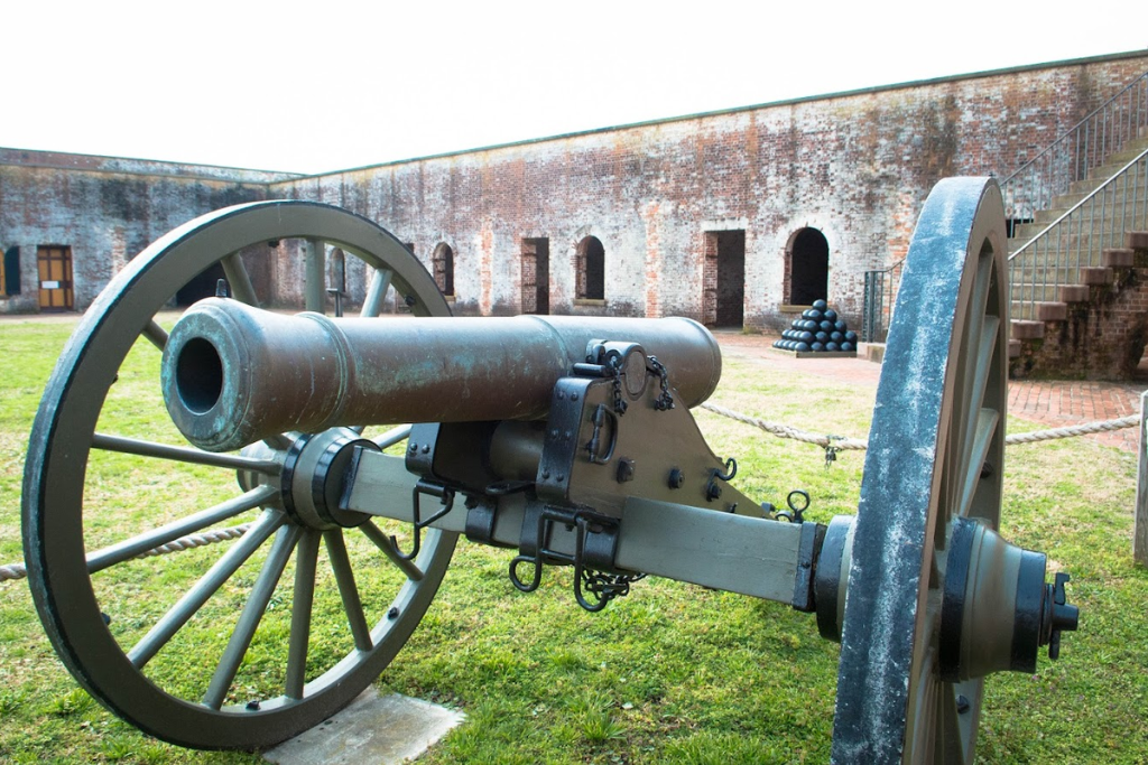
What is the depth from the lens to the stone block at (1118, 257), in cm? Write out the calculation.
Opposite edges: (1102, 257), (1134, 257)
Actual span across the line of sight ≈ 35.9 cm
Span in pixels = 1134 − 1102 = 32 px
Focal length ≈ 950 px
Distance = focal length × actual span / span in pixels = 950 × 35.9 / 32 = 1065.8 cm
